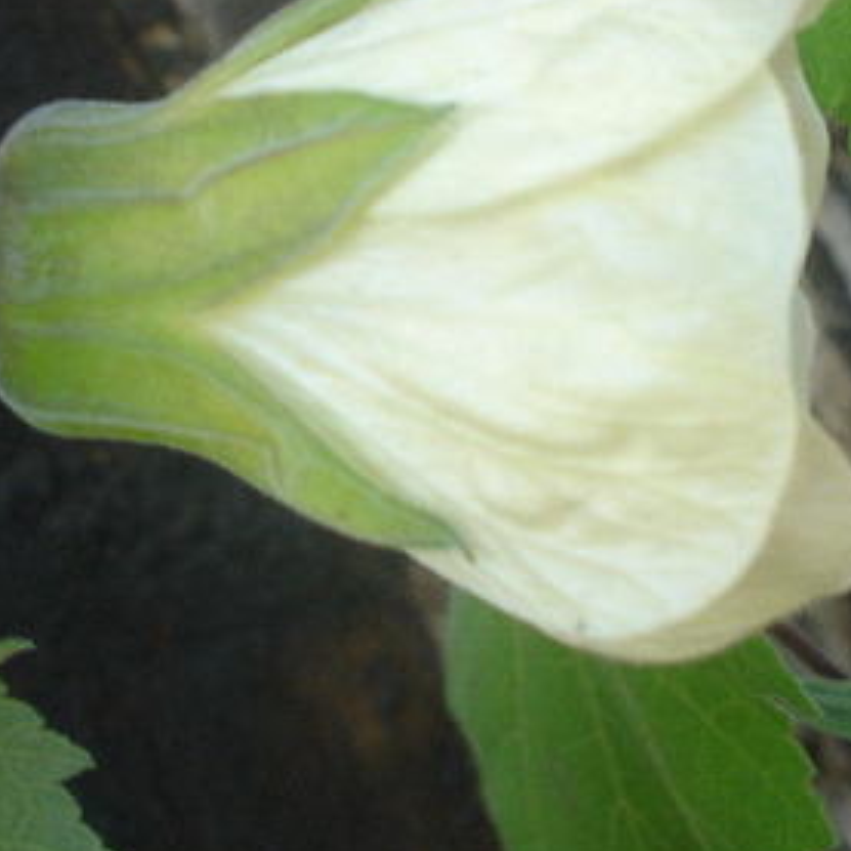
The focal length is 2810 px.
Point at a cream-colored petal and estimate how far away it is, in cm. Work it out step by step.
Position in the image: (585, 376)
Opposite edges: (204, 321), (800, 382)
Size in pixels = √((800 - 204)² + (382 - 321)²) = 599 px
Actual size ≈ 3.0 cm
Distance = focal length · actual size / size in pixels = 2810 · 3.0 / 599 = 14.1 cm
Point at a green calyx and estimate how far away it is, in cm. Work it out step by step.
Position in the image: (176, 256)
Opposite edges: (139, 109), (317, 520)
Size in pixels = √((317 - 139)² + (520 - 109)²) = 448 px
Actual size ≈ 2.4 cm
Distance = focal length · actual size / size in pixels = 2810 · 2.4 / 448 = 15.1 cm
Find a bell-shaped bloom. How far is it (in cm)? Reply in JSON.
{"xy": [480, 262], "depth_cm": 14.1}
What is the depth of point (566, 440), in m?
0.139
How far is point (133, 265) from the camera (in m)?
0.154
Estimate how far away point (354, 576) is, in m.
0.242
